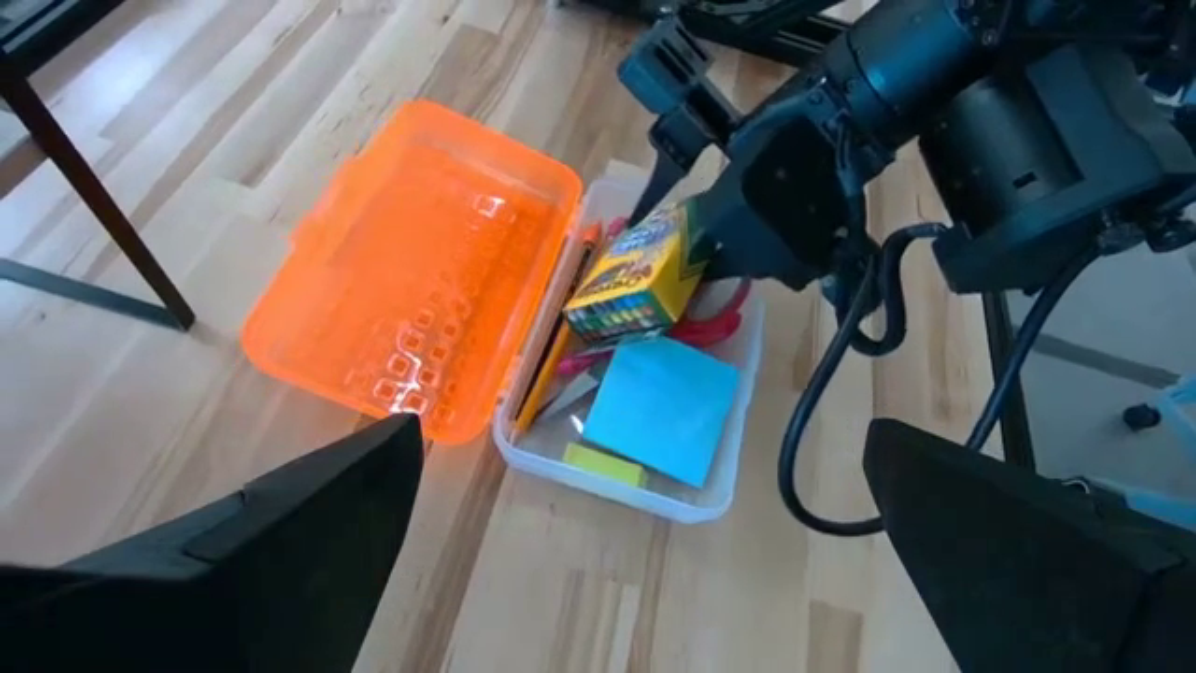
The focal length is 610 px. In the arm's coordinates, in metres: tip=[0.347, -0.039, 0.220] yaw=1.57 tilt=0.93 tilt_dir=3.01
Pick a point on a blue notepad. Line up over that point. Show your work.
Blue notepad: at (671, 410)
Going straight down, the gripper lands at: (544, 631)
Gap right in the picture ≈ 0.068 m
Gap up in the picture ≈ 0.117 m
Picture right, in the arm's axes = (cos(yaw), sin(yaw)) = (cos(1.57), sin(1.57)) = (0.001, 1.000)
Picture up, in the arm's axes = (-sin(yaw), cos(yaw)) = (-1.000, 0.001)
Move = gap right · picture right + gap up · picture up = 0.068 · (0.001, 1.000) + 0.117 · (-1.000, 0.001) = (-0.117, 0.068) m
Target = tip + move = (0.347, -0.039) + (-0.117, 0.068) = (0.230, 0.029) m
Length of the move = √((-0.117)² + 0.068²) = 0.135 m
Lined up before the move (within 0.02 m)? 0.135 ≥ 0.02, so no
